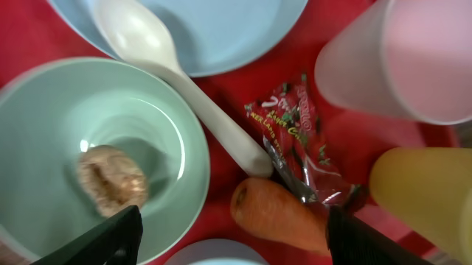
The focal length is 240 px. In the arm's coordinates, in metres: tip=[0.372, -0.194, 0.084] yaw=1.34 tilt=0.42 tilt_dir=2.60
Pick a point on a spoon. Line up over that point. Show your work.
Spoon: at (135, 32)
Where the gripper would land: (219, 168)
Offset right in the image ≈ -0.052 m
Offset up in the image ≈ 0.090 m
Image right, in the arm's axes = (cos(yaw), sin(yaw)) = (cos(1.34), sin(1.34)) = (0.229, 0.973)
Image up, in the arm's axes = (-sin(yaw), cos(yaw)) = (-0.973, 0.229)
Move = offset right × image right + offset up × image up = -0.052 × (0.229, 0.973) + 0.090 × (-0.973, 0.229) = (-0.099, -0.030) m
Target = tip + move = (0.372, -0.194) + (-0.099, -0.030) = (0.273, -0.224) m
Distance to move = √((-0.099)² + (-0.030)²) = 0.103 m
Lined up to begin with (within 0.02 m)? 0.103 ≥ 0.02, so no
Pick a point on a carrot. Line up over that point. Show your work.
Carrot: at (269, 213)
Where the gripper would land: (219, 168)
Offset right in the image ≈ 0.031 m
Offset up in the image ≈ -0.023 m
Image right, in the arm's axes = (cos(yaw), sin(yaw)) = (cos(1.34), sin(1.34)) = (0.229, 0.973)
Image up, in the arm's axes = (-sin(yaw), cos(yaw)) = (-0.973, 0.229)
Move = offset right × image right + offset up × image up = 0.031 × (0.229, 0.973) + (-0.023) × (-0.973, 0.229) = (0.029, 0.025) m
Target = tip + move = (0.372, -0.194) + (0.029, 0.025) = (0.401, -0.169) m
Distance to move = √(0.029² + 0.025²) = 0.038 m
Lined up to begin with (within 0.02 m)? 0.038 ≥ 0.02, so no
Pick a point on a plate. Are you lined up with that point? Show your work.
Plate: at (225, 30)
Where the gripper would land: (219, 168)
Offset right in the image ≈ 0.004 m
Offset up in the image ≈ 0.105 m
Image right, in the arm's axes = (cos(yaw), sin(yaw)) = (cos(1.34), sin(1.34)) = (0.229, 0.973)
Image up, in the arm's axes = (-sin(yaw), cos(yaw)) = (-0.973, 0.229)
Move = offset right × image right + offset up × image up = 0.004 × (0.229, 0.973) + 0.105 × (-0.973, 0.229) = (-0.101, 0.028) m
Target = tip + move = (0.372, -0.194) + (-0.101, 0.028) = (0.271, -0.166) m
Distance to move = √((-0.101)² + 0.028²) = 0.105 m
Lined up (within 0.02 m)? 0.105 ≥ 0.02, so no
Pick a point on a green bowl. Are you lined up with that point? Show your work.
Green bowl: at (85, 102)
Where the gripper would land: (219, 168)
Offset right in the image ≈ -0.090 m
Offset up in the image ≈ 0.050 m
Image right, in the arm's axes = (cos(yaw), sin(yaw)) = (cos(1.34), sin(1.34)) = (0.229, 0.973)
Image up, in the arm's axes = (-sin(yaw), cos(yaw)) = (-0.973, 0.229)
Move = offset right × image right + offset up × image up = -0.090 × (0.229, 0.973) + 0.050 × (-0.973, 0.229) = (-0.069, -0.076) m
Target = tip + move = (0.372, -0.194) + (-0.069, -0.076) = (0.303, -0.270) m
Distance to move = √((-0.069)² + (-0.076)²) = 0.103 m
Lined up (within 0.02 m)? 0.103 ≥ 0.02, so no
